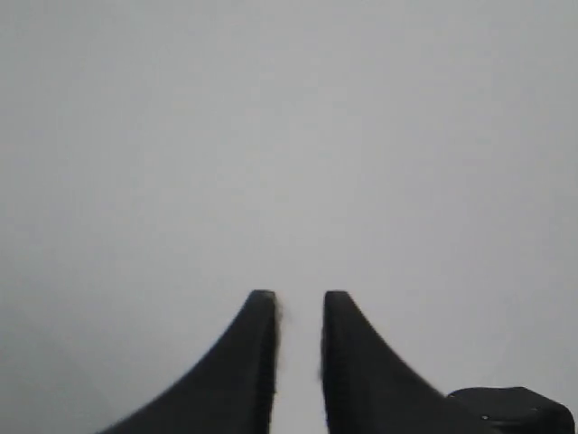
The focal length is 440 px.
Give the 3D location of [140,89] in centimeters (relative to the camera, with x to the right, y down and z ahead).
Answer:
(-10.2, -7.4, 30.7)

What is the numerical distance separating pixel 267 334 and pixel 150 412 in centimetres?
3.4

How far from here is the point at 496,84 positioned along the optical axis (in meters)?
0.285

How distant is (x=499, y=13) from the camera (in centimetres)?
28.7

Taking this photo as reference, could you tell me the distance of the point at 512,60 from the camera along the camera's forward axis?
0.285 m

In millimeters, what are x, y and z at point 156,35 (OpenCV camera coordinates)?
(-91, -111, 307)

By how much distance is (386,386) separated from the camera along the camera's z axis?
7.3 cm

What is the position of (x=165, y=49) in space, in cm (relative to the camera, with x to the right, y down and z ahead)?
(-8.5, -10.1, 30.6)

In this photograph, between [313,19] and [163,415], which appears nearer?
[163,415]

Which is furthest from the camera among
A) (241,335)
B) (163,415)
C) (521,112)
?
(521,112)

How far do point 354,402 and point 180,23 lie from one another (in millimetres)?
292

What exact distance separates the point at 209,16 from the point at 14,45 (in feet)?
0.456

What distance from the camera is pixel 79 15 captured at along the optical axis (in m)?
0.312

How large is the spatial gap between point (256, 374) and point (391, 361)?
25mm

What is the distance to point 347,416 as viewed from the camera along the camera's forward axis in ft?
0.257

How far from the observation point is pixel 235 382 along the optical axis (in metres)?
0.073

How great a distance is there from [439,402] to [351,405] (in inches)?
0.54

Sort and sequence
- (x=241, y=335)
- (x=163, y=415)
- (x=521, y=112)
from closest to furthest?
(x=163, y=415) → (x=241, y=335) → (x=521, y=112)

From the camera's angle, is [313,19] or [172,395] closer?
[172,395]

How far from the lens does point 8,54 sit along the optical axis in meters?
0.314

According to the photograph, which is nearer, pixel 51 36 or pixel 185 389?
pixel 185 389

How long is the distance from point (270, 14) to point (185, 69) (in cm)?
6.8

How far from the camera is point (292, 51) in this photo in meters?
0.299
